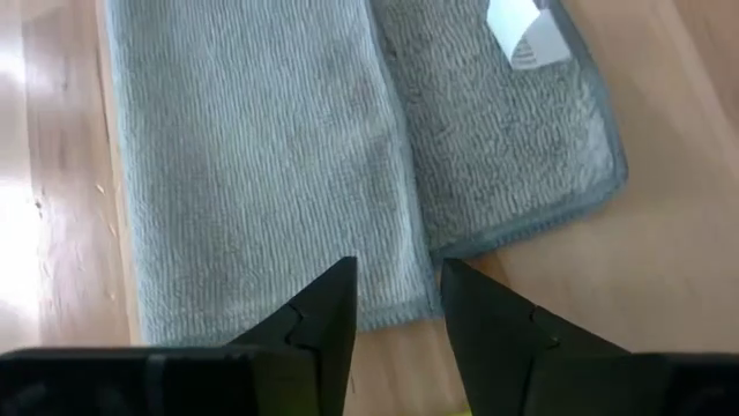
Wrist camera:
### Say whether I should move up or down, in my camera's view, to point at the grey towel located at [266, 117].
Up

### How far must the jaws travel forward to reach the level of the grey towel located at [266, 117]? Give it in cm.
5.5 cm

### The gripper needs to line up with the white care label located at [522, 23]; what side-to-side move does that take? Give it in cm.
Right by 3.7 cm

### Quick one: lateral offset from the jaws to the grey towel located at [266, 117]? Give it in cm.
Left by 5.2 cm

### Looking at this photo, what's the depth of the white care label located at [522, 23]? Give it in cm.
11.6 cm

